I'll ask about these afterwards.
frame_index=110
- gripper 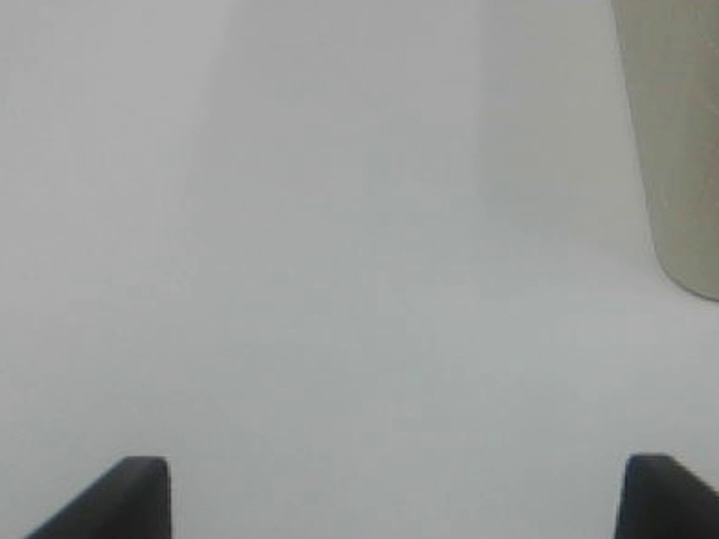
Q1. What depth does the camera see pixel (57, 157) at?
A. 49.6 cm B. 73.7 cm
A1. A

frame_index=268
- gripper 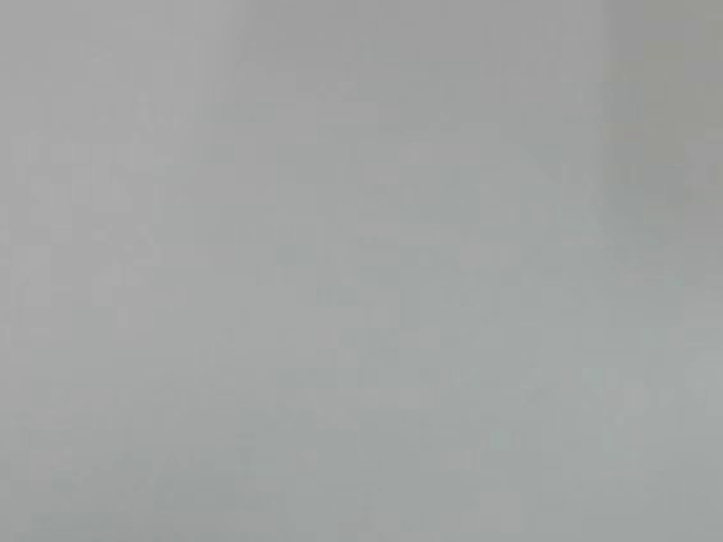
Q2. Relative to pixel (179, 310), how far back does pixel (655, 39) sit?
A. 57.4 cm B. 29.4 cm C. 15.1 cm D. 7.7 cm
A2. D

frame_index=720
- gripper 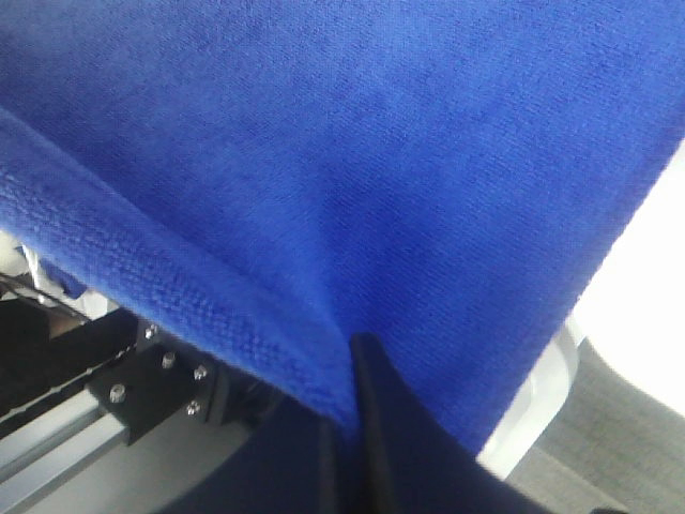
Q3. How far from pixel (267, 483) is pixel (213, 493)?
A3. 0.6 cm

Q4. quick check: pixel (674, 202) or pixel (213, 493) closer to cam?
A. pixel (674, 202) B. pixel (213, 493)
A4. B

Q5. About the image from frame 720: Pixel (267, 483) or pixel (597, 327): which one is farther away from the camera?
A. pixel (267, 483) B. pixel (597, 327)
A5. B

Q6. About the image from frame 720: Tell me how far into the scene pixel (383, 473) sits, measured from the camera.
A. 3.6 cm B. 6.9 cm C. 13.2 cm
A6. B

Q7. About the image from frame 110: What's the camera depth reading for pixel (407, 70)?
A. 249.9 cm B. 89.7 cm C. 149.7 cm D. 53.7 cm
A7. D

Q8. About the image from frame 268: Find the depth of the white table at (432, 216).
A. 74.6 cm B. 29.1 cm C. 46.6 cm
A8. C

